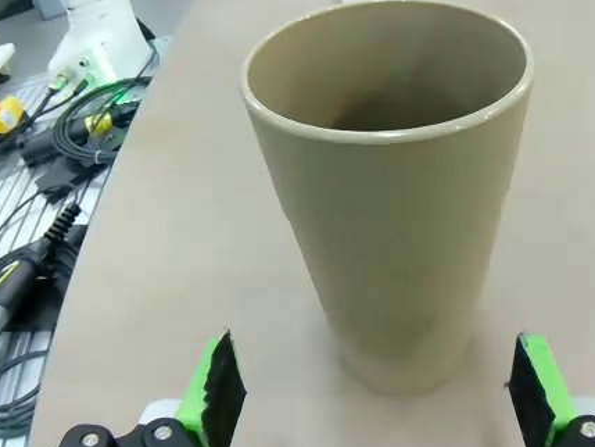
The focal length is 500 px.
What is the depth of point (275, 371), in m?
0.240
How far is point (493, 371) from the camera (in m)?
0.231
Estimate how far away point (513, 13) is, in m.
0.524
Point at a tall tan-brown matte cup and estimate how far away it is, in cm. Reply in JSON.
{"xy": [387, 106], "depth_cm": 20.1}
